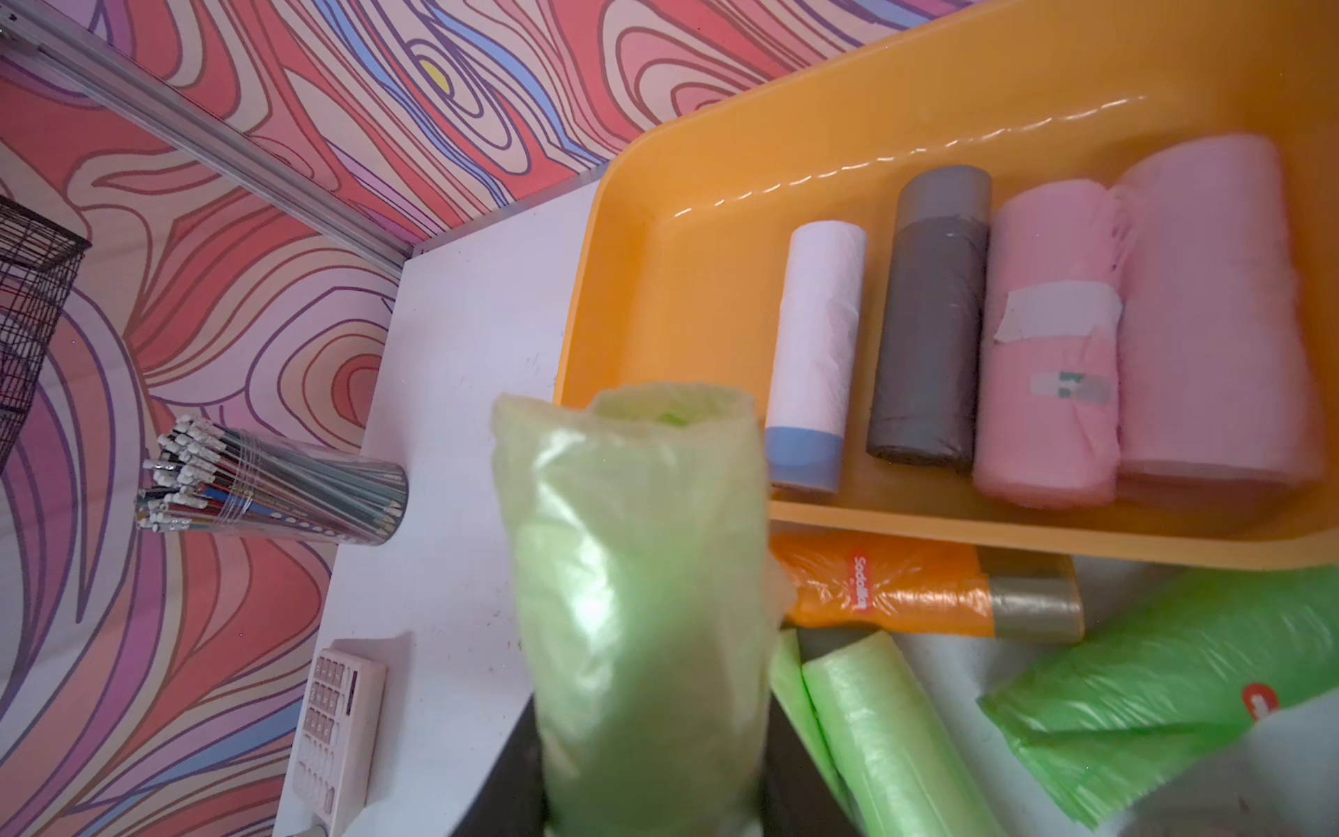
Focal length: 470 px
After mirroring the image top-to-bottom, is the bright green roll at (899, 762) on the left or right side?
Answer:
Right
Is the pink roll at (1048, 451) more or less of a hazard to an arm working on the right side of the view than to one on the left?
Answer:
More
